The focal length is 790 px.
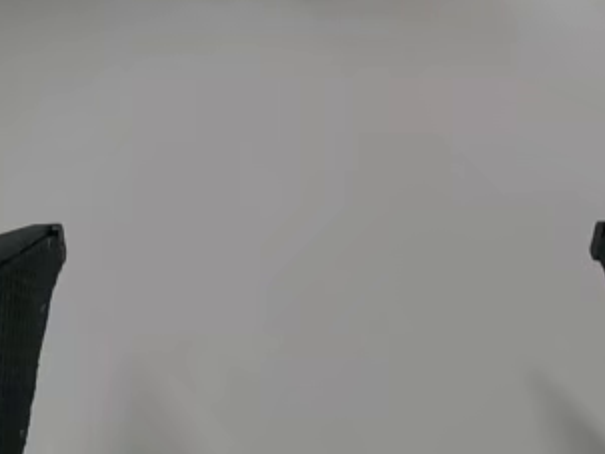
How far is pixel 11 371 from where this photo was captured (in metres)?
0.083

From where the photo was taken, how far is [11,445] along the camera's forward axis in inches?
3.26

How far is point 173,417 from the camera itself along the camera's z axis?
148 millimetres

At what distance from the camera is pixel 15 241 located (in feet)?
0.303
